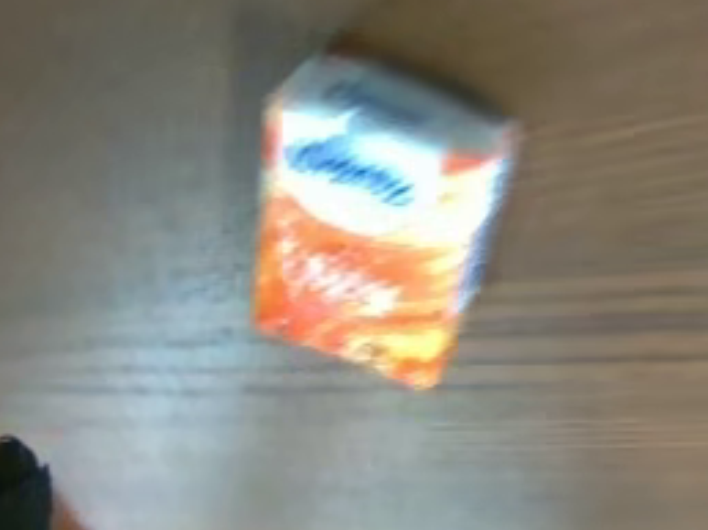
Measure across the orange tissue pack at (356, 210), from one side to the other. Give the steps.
Real size ~ 5.5 cm
Opposite edges: (264, 177), (481, 256)
Size in the image = sqrt((481 - 264)**2 + (256 - 177)**2) = 231 px
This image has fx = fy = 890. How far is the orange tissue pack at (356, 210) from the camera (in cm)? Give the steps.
Depth = focal length * real size / size in the image = 890 * 5.5 / 231 = 21.2 cm
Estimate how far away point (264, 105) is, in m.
0.24
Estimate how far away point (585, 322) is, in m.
0.24
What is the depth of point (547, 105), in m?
0.21
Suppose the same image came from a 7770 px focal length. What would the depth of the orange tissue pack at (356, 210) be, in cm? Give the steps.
Depth = focal length * real size / size in the image = 7770 * 5.5 / 231 = 185.0 cm
